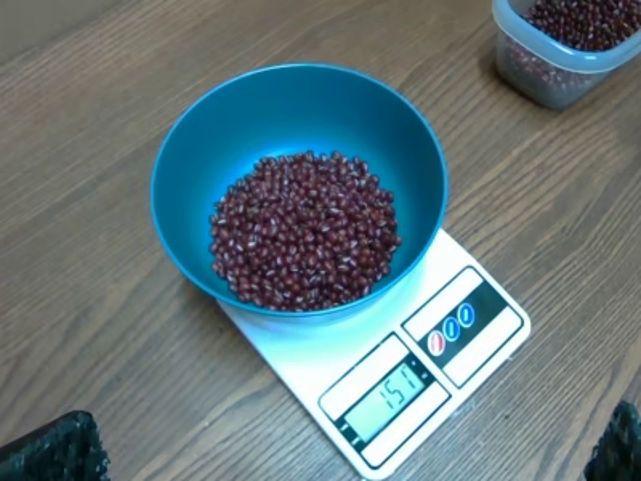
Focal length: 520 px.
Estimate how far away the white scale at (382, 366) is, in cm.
35.3
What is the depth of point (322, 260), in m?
0.322
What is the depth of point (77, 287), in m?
0.372
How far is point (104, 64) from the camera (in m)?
0.465
